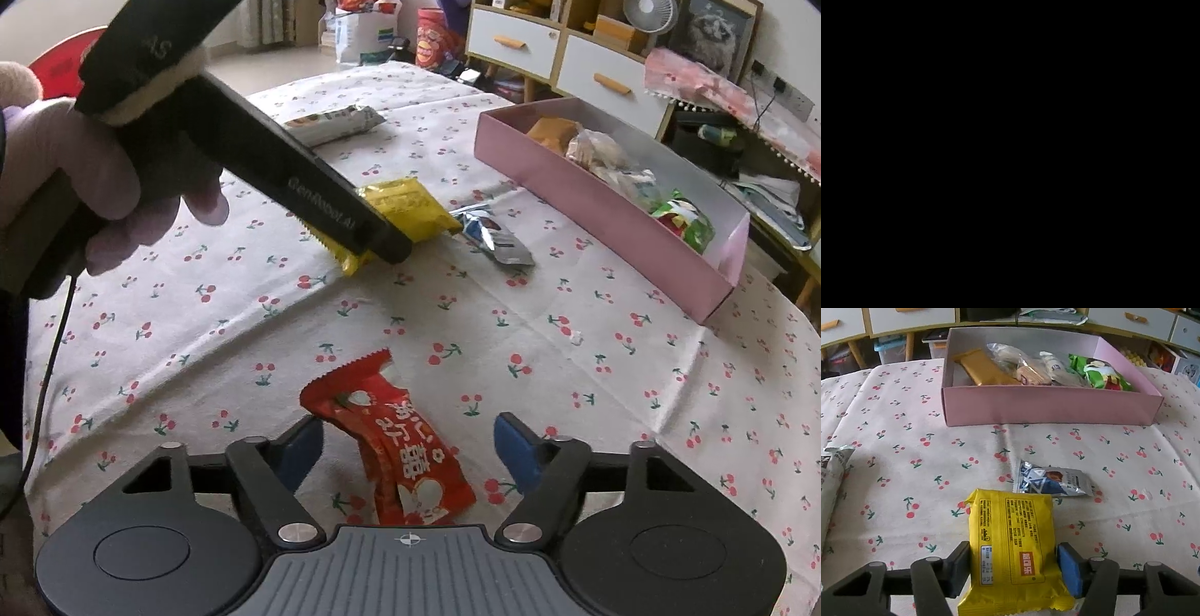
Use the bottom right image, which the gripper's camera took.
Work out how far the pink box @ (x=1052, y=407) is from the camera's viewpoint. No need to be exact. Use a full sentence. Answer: The pink box @ (x=1052, y=407) is at a depth of 26cm.
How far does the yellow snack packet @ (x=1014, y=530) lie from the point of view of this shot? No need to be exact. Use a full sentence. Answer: The yellow snack packet @ (x=1014, y=530) is at a depth of 15cm.
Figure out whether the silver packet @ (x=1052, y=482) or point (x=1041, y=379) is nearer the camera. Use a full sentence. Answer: Of point (x=1041, y=379) and the silver packet @ (x=1052, y=482), the one in front from the camera's view is the silver packet @ (x=1052, y=482).
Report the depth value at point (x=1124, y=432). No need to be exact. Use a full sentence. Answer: The camera's distance to point (x=1124, y=432) comes out to 28cm.
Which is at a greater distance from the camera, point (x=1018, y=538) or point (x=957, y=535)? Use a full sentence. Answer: Looking at point (x=1018, y=538) and point (x=957, y=535), the one further back is point (x=957, y=535).
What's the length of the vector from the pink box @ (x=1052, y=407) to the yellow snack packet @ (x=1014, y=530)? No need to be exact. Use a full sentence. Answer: From the pink box @ (x=1052, y=407) to the yellow snack packet @ (x=1014, y=530) it is 15cm.
